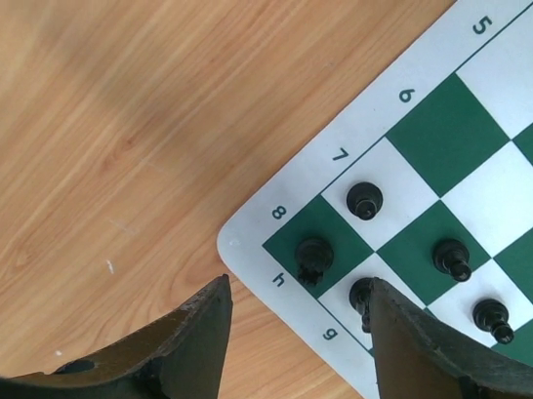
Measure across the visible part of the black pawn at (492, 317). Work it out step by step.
True size ≈ 2.1 cm
Opposite edges: (477, 305), (514, 334)
Apparent size = √((514 - 477)² + (334 - 305)²) = 47 px
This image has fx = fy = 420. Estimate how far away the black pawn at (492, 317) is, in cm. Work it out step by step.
Distance = focal length × true size / apparent size = 420 × 2.1 / 47 = 18.8 cm
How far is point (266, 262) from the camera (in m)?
0.20
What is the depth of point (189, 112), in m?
0.18
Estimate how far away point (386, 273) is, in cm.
19.7
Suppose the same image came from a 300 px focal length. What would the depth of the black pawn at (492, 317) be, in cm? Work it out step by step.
Distance = focal length × true size / apparent size = 300 × 2.1 / 47 = 13.4 cm
